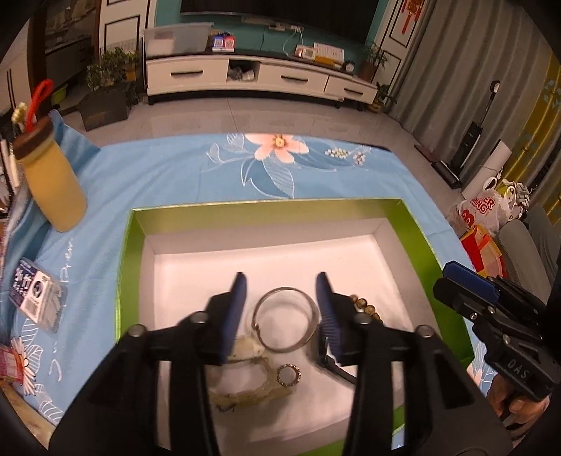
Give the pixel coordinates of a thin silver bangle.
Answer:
(286, 319)

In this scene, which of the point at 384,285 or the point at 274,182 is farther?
the point at 274,182

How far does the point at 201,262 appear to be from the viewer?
203 mm

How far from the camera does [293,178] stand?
31.6cm

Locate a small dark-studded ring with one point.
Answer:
[289, 374]

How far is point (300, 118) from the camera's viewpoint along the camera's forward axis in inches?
59.23

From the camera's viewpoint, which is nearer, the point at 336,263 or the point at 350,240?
the point at 336,263

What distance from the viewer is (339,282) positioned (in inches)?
8.83

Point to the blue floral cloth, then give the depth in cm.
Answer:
(158,175), 26.0 cm

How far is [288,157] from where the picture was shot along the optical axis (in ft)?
1.138

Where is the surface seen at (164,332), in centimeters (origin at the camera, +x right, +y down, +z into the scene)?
(-4.6, 4.4, 6.9)

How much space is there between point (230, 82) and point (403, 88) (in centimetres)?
200.4

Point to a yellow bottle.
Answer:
(53, 182)

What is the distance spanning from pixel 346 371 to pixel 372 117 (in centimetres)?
240.7

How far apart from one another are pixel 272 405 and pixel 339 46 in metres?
2.351

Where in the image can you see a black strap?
[337, 368]

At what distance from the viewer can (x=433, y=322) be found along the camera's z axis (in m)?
0.172

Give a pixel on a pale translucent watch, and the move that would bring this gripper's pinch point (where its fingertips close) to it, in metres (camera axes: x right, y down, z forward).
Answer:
[252, 382], offset (-0.023, 0.098, 0.011)

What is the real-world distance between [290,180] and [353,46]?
2156 mm

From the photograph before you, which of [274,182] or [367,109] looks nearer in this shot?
[274,182]

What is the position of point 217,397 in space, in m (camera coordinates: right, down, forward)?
(-0.050, 0.138, 0.122)

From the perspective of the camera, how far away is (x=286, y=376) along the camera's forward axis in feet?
0.497

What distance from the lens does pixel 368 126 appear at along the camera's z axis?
1.762 metres
